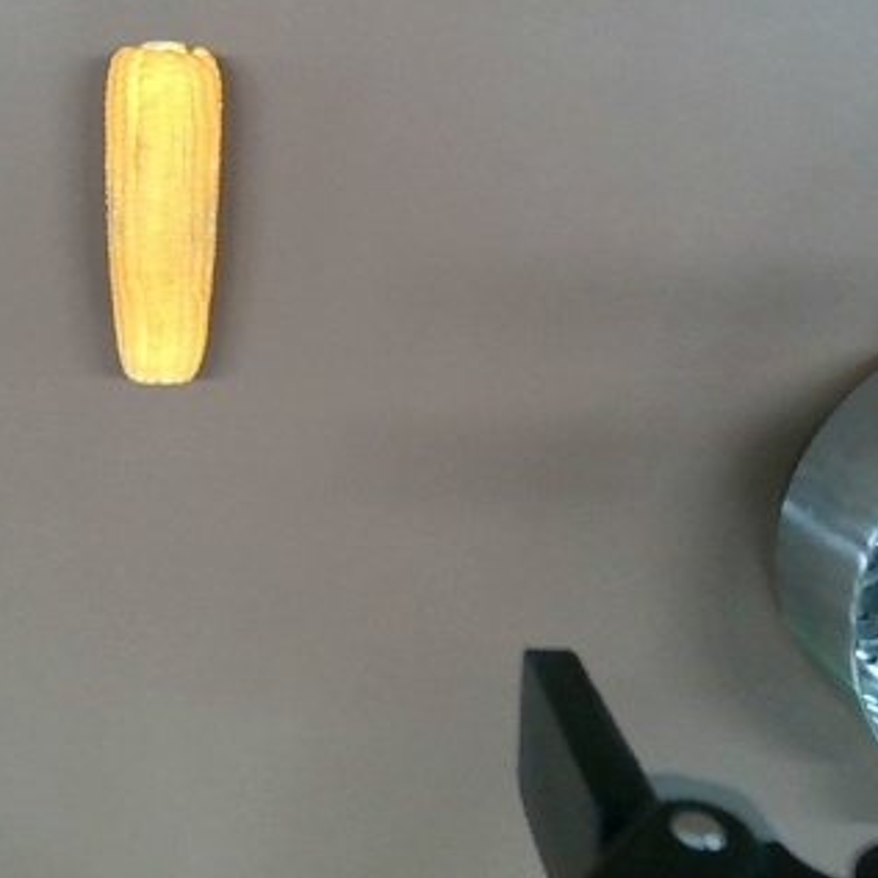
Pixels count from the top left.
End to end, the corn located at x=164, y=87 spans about 15 centimetres.
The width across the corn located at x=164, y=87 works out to 5 centimetres.
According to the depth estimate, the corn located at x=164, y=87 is 46 centimetres from the camera.
